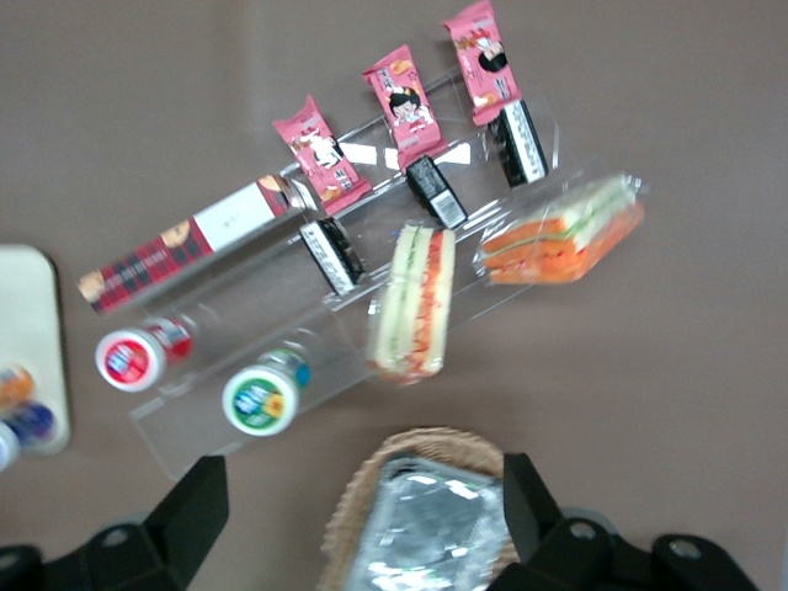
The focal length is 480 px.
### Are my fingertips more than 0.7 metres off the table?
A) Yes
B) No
B)

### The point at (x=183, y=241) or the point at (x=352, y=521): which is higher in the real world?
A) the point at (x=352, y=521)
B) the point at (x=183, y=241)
B)

